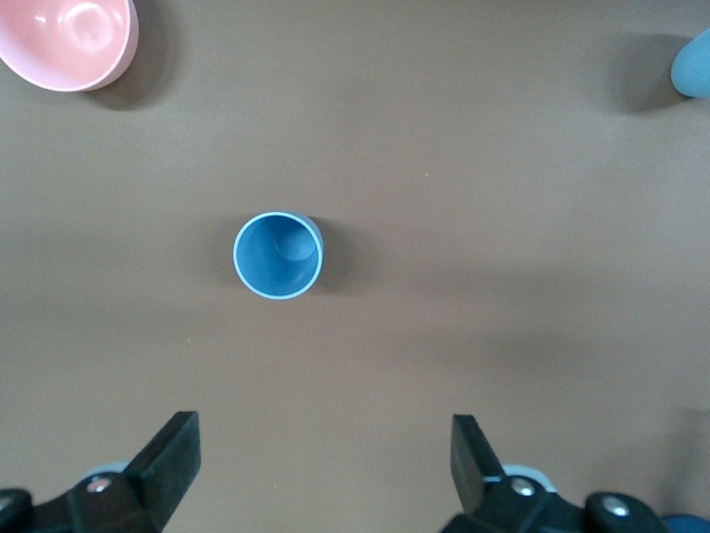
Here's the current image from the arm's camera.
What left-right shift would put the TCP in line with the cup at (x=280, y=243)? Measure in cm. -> left 7.3 cm
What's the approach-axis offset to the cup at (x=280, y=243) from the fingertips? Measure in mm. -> 327 mm
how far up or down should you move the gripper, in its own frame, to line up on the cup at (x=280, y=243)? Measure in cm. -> up 5.0 cm
